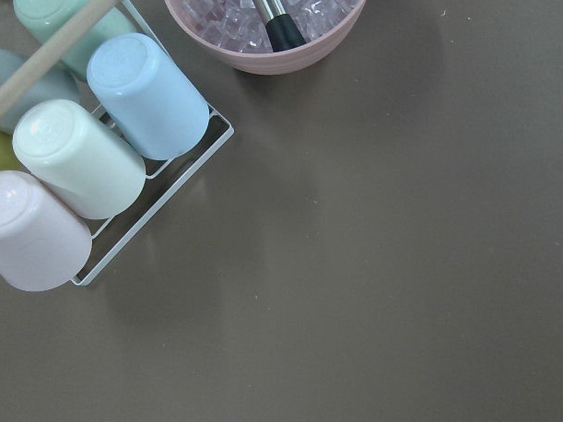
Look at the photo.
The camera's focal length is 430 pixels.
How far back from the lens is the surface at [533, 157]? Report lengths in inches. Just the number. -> 16.2
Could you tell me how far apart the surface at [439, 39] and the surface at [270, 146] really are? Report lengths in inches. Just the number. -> 8.2
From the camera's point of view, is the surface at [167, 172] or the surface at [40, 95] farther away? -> surface at [167, 172]
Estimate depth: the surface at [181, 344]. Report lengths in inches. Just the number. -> 16.4
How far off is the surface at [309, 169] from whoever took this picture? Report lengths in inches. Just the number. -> 17.2
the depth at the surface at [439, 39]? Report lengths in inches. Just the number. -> 17.6
